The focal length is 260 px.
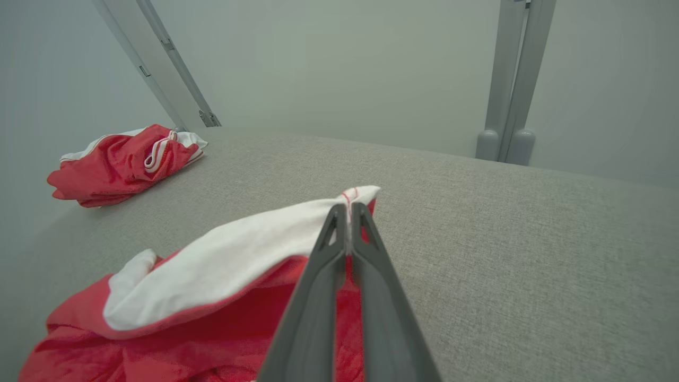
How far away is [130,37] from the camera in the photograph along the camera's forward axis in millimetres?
686

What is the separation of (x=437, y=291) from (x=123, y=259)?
0.307 metres

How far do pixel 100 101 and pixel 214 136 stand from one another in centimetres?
46.3

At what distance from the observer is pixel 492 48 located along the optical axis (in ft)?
1.310

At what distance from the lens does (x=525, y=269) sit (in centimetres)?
17.1

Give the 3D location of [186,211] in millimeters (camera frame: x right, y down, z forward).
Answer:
(-176, 25, 300)

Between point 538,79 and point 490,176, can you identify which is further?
point 538,79

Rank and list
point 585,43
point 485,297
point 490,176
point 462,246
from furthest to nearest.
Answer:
point 585,43 → point 490,176 → point 462,246 → point 485,297

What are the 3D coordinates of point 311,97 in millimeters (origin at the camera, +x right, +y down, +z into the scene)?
(-68, -225, 642)

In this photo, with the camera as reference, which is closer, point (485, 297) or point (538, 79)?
point (485, 297)

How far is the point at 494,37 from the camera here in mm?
389

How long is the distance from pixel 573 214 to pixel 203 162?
16.79 inches

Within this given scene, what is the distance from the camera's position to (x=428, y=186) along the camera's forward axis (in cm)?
25.0

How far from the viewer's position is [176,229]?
0.280m

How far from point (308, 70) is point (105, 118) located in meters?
0.558

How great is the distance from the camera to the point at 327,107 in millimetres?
638

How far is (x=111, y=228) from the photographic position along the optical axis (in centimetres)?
31.6

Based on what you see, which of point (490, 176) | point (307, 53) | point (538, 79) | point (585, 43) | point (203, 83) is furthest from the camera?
point (203, 83)

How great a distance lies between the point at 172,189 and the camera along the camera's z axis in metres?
0.345

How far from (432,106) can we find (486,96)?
9.6 centimetres

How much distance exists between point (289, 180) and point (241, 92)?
567 mm

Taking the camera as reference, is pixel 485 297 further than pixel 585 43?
No

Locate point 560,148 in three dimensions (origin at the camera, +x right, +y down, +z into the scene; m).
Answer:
(0.390, -0.073, 0.450)
